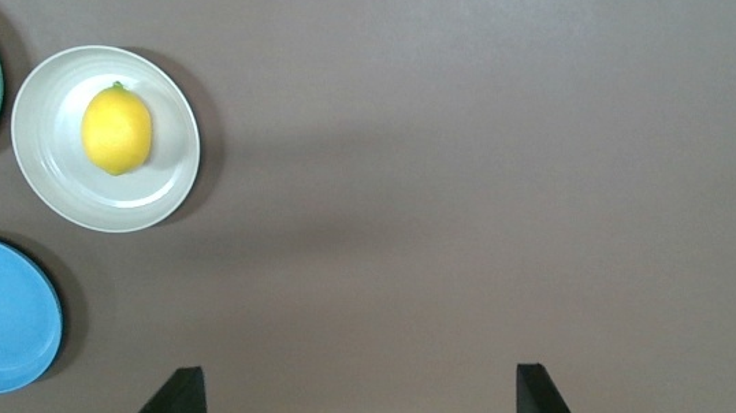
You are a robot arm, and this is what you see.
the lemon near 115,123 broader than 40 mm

yes

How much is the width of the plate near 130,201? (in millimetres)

Approximately 197 mm.

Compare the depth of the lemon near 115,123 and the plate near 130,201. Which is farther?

Probably the plate.

